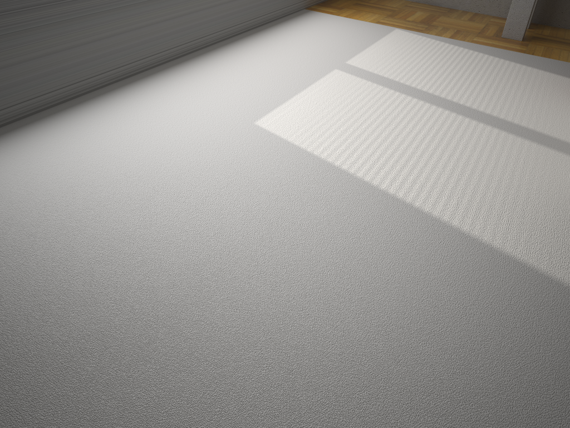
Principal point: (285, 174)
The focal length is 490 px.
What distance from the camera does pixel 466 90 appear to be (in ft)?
12.1

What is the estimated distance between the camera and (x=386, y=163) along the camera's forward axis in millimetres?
2663

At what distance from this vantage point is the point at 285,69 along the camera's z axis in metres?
3.79

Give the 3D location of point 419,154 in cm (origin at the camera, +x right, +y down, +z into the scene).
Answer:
(76, -11, 277)

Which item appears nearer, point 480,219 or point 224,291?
point 224,291

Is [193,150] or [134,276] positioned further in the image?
[193,150]

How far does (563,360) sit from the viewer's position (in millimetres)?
1622

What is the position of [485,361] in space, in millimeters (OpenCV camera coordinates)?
(650, 606, 1598)

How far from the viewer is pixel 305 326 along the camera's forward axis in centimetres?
167

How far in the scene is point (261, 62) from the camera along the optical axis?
3907 mm

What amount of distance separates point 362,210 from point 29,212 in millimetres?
1454

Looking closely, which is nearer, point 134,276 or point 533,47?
point 134,276

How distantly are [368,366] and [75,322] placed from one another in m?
0.96

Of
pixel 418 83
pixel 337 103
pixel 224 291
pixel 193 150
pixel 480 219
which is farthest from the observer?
pixel 418 83

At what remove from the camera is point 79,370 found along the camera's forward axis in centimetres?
147

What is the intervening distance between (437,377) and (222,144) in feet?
5.41

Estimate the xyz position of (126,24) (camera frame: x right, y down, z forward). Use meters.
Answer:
(-1.06, -0.99, 3.27)

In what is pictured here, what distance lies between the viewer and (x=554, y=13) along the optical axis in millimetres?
5542

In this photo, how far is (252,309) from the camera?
1.72 m

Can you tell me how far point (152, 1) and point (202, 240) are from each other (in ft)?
6.92

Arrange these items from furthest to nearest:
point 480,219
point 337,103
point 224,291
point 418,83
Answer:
point 418,83 > point 337,103 > point 480,219 > point 224,291

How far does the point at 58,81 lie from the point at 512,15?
4249mm

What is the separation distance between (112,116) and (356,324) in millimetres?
1954
